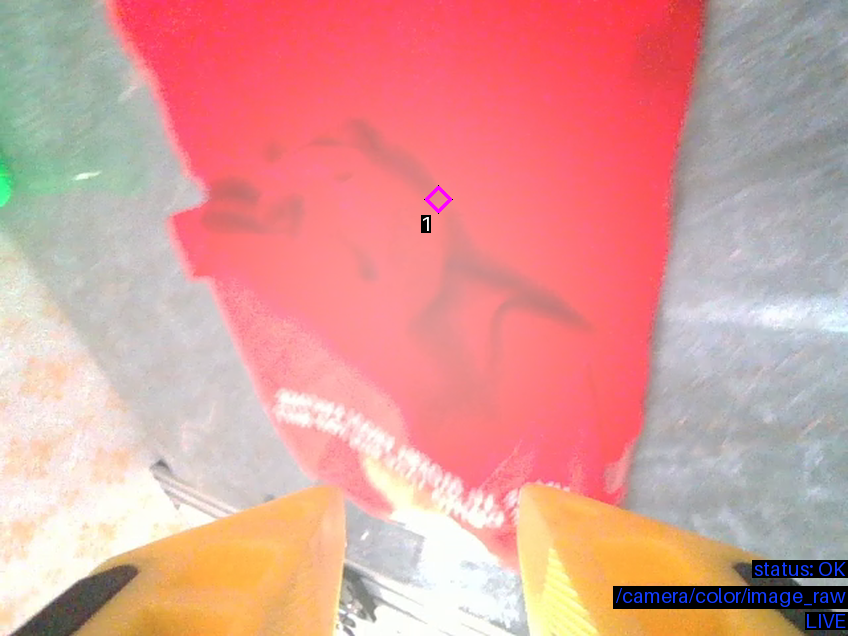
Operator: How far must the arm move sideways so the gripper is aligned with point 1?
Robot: 0.002m to the right.
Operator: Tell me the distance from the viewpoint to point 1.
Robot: 0.166m.
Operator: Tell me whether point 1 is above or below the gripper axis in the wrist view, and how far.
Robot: 0.033m up.
